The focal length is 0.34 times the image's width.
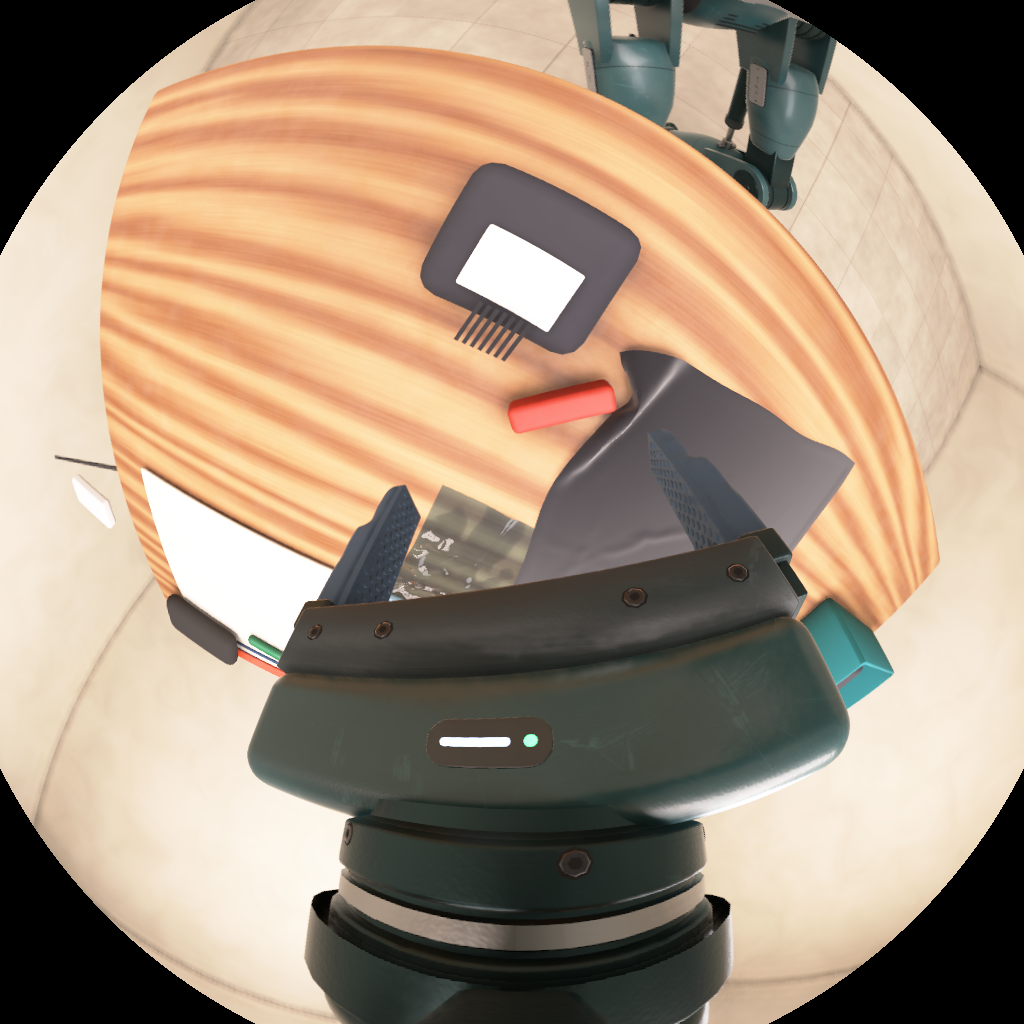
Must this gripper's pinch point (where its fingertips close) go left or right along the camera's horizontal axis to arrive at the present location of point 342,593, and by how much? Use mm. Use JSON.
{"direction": "left", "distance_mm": 61}

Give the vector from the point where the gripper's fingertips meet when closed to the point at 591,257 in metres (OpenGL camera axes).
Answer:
(0.048, 0.158, -0.036)

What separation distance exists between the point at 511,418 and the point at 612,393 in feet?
0.277

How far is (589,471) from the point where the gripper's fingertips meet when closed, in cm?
19.5

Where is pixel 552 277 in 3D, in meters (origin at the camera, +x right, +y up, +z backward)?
(0.027, 0.159, -0.195)

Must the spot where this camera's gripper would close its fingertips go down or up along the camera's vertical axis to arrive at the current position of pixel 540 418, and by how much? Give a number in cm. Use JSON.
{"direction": "up", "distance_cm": 6.0}

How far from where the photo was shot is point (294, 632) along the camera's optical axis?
0.071 metres

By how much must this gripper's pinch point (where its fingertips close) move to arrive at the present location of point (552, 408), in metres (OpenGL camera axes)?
(0.026, 0.067, -0.114)

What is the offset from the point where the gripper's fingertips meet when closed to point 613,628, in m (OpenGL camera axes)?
(0.011, -0.035, 0.098)

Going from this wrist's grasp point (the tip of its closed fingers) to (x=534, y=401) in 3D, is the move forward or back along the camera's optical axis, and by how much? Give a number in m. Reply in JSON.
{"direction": "forward", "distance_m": 0.118}

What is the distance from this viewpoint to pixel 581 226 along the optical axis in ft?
0.571

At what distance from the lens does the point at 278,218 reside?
0.181m

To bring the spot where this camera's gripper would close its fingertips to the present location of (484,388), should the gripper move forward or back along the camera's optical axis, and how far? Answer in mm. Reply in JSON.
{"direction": "forward", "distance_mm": 137}

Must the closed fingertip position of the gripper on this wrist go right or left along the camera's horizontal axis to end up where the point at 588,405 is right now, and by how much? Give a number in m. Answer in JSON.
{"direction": "right", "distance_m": 0.055}

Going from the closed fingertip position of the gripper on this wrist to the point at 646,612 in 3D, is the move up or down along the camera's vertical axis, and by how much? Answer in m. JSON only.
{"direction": "down", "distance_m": 0.033}

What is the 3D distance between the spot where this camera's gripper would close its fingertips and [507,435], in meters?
0.173

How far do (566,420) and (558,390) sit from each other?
29 mm

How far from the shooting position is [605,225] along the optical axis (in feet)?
0.568

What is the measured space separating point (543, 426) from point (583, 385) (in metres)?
0.049

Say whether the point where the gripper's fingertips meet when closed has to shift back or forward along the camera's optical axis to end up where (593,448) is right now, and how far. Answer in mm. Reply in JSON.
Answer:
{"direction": "forward", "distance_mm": 154}
